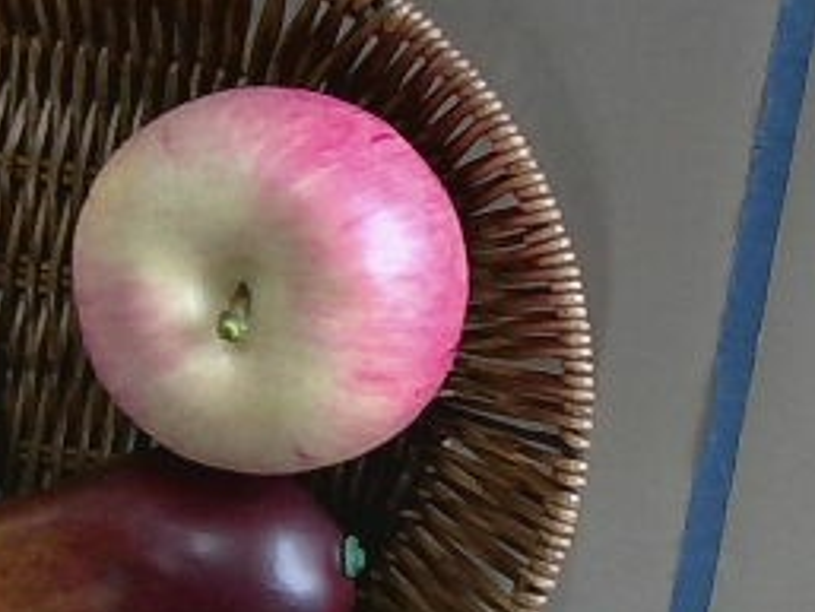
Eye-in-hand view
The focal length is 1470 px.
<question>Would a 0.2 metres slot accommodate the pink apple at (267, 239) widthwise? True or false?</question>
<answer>true</answer>
